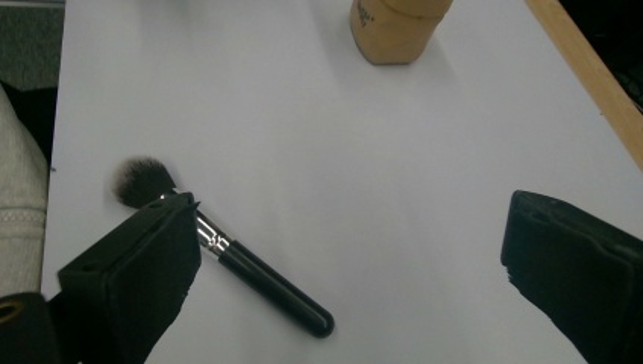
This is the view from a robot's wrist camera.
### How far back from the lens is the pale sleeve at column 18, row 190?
203 mm

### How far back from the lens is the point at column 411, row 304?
223 mm

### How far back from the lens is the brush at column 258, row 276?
192 mm

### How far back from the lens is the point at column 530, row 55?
375 mm

